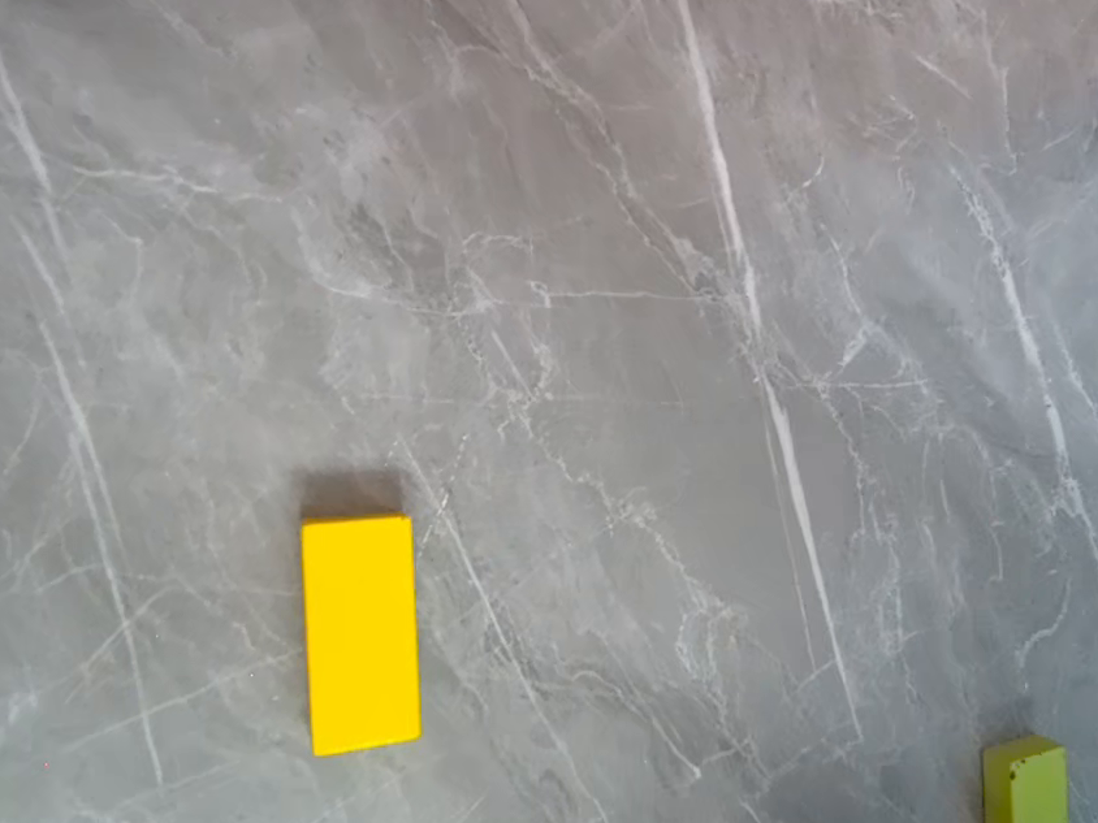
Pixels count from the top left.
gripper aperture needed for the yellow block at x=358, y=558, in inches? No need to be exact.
1 in

